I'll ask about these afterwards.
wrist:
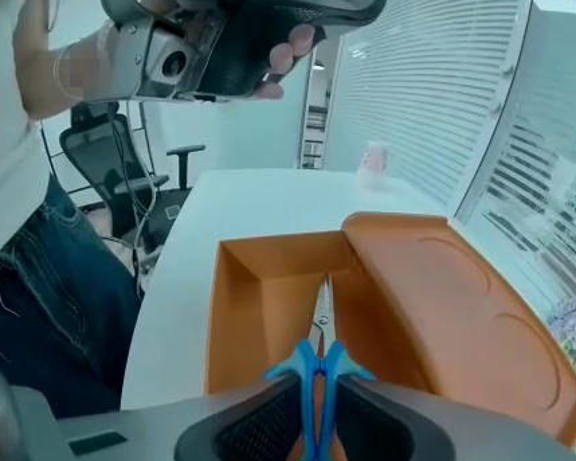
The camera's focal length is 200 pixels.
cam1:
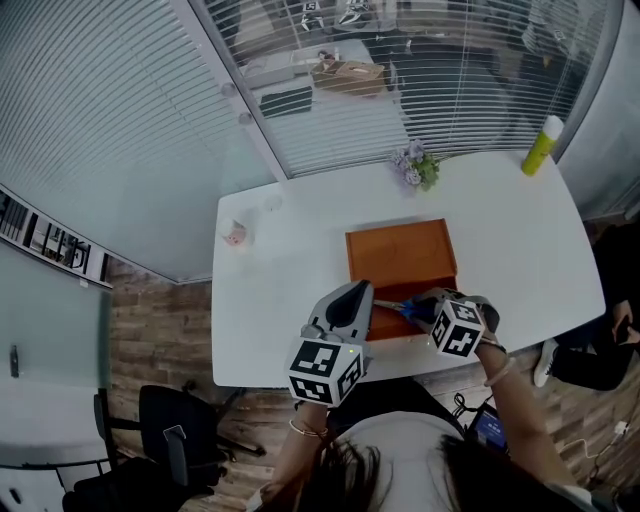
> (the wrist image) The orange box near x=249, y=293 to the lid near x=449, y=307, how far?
roughly 17.7 centimeters
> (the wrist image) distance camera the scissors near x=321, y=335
roughly 11.2 centimeters
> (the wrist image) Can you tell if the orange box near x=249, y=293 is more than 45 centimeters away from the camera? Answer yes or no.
no
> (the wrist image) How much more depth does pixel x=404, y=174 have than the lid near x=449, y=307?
roughly 49.0 centimeters
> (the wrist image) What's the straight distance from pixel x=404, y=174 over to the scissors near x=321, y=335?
roughly 66.3 centimeters
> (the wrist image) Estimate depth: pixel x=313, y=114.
roughly 186.2 centimeters
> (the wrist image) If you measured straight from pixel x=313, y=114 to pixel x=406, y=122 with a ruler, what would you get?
roughly 147.7 centimeters
